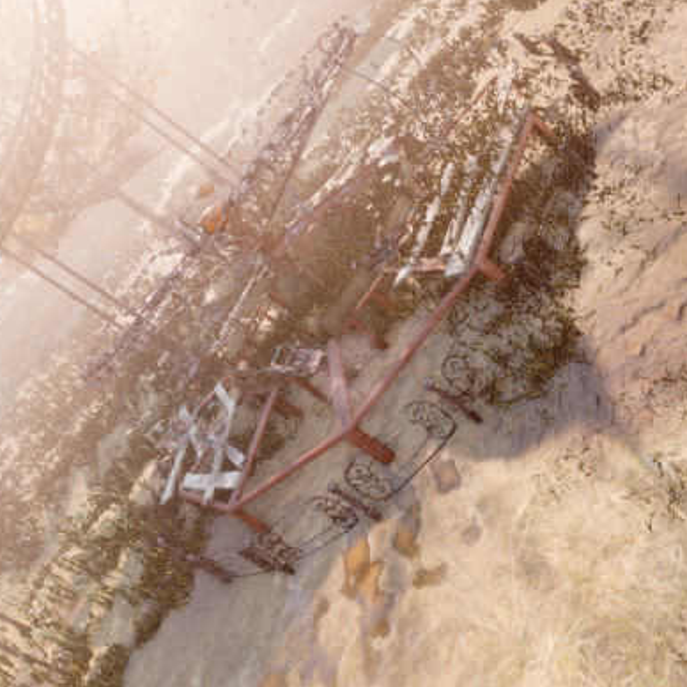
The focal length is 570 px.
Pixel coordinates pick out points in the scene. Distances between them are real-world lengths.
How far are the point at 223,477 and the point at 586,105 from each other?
917 centimetres

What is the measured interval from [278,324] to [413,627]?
35.8ft

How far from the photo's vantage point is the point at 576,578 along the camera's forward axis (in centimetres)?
581

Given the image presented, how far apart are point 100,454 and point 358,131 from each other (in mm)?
17369

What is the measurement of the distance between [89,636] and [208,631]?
686 centimetres

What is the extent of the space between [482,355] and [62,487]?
22.9m

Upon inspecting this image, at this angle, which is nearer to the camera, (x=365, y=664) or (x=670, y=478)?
(x=670, y=478)

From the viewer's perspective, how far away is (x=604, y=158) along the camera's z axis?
8721mm

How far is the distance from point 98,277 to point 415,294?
48.0 m

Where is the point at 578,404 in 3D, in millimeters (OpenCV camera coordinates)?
(2463, 589, 6744)

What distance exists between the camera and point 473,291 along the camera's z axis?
9566mm

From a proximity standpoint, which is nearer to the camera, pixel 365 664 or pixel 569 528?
pixel 569 528

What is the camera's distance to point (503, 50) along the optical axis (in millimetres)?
13730

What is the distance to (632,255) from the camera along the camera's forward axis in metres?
7.26

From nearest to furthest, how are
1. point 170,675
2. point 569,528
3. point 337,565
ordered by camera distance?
point 569,528 < point 337,565 < point 170,675

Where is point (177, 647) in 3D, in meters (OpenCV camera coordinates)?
(-3.16, 5.55, 11.08)

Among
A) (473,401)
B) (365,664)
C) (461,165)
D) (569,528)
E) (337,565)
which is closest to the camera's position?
(569,528)

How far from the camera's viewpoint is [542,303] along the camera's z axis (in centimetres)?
812

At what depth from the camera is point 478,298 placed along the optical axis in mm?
8606

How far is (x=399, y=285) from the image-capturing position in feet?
35.1

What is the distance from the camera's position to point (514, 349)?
7.99 metres

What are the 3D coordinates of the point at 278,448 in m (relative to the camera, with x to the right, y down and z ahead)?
(-1.54, 2.29, 13.17)

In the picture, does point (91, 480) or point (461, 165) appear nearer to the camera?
point (461, 165)
